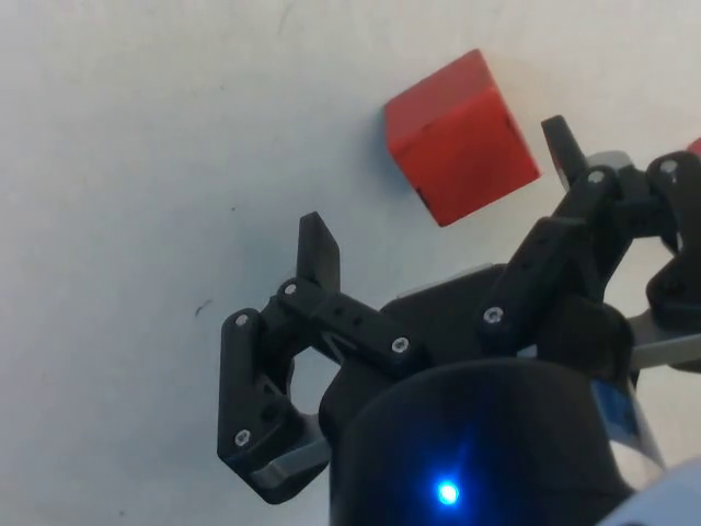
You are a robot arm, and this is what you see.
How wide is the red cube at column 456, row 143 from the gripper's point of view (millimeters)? 49 millimeters
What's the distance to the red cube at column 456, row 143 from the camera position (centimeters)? 27.6 centimeters
